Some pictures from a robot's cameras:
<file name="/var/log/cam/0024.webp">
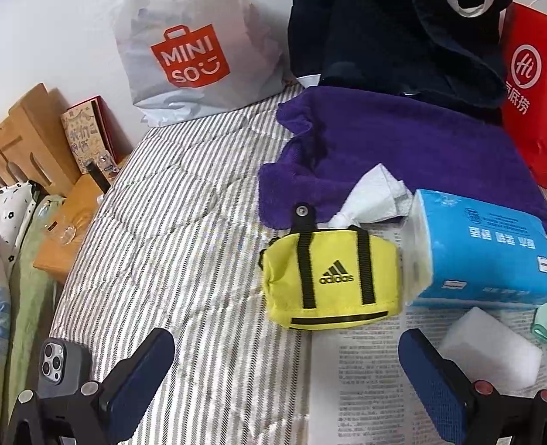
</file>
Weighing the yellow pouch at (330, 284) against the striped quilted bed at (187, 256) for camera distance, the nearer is the yellow pouch.
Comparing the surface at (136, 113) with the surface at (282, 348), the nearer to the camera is the surface at (282, 348).
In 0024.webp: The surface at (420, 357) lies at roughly 3 in from the camera.
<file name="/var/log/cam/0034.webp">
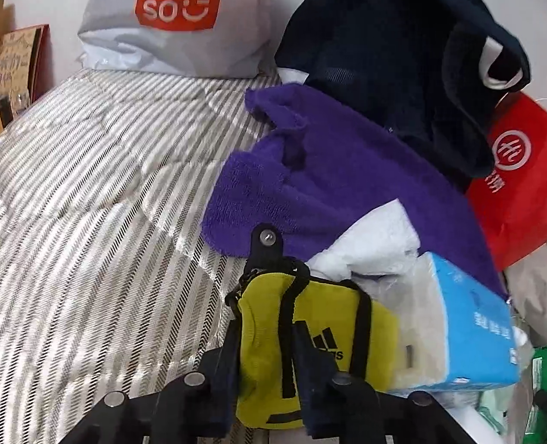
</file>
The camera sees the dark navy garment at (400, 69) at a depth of 13 in.
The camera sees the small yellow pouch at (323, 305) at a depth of 5 in.
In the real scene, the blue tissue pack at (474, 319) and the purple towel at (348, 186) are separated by 6 in, point to point.
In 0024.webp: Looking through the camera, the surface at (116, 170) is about 24 in away.
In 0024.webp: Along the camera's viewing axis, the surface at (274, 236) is 10 in out.
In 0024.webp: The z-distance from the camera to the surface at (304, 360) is 7 in.
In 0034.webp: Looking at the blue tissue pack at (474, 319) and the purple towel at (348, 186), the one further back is the purple towel.
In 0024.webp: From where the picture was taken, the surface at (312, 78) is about 15 in away.
